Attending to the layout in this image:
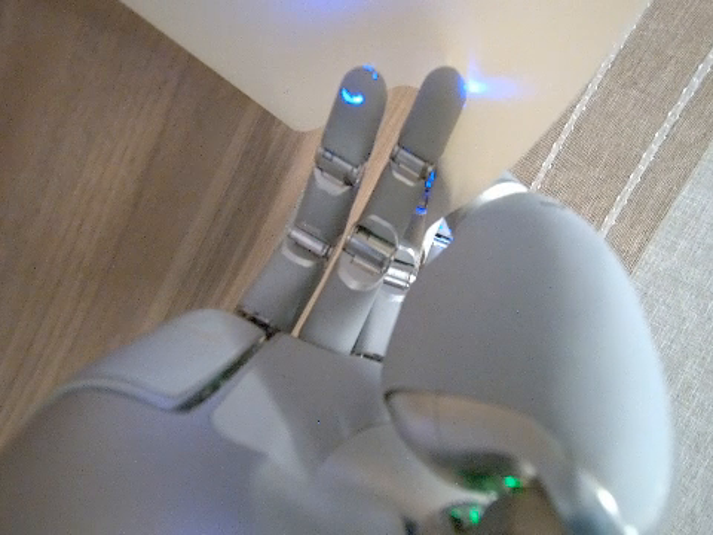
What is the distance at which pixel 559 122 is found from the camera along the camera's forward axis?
1.504 ft

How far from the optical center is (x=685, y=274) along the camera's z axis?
36.2 centimetres

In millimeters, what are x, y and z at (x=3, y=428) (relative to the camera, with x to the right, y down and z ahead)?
(-196, 85, 212)

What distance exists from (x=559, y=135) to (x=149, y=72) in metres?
0.49

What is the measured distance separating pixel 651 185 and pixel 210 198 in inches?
20.05

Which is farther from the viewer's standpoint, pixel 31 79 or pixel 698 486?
pixel 698 486

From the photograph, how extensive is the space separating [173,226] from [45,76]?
8.6cm

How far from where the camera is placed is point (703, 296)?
1.151ft

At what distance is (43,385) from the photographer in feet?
0.71

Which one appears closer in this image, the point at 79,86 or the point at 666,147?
the point at 79,86

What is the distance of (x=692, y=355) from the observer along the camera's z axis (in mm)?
348

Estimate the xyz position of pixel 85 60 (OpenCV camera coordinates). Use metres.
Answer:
(-0.118, -0.084, 0.166)

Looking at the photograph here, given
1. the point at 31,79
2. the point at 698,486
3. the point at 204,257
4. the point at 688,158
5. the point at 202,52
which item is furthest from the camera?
the point at 688,158

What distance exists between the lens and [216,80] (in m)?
0.21

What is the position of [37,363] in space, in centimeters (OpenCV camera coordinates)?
(-17.6, 5.0, 20.9)

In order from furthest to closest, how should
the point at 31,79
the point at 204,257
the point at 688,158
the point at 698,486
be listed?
the point at 688,158 → the point at 698,486 → the point at 204,257 → the point at 31,79

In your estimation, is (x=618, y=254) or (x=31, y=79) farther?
(x=618, y=254)

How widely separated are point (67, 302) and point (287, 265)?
173 millimetres

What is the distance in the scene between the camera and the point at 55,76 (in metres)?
0.16

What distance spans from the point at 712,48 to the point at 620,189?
0.645 feet

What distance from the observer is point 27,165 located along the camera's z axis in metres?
0.17

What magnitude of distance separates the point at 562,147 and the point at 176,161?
0.48 m

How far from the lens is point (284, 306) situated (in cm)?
9.8
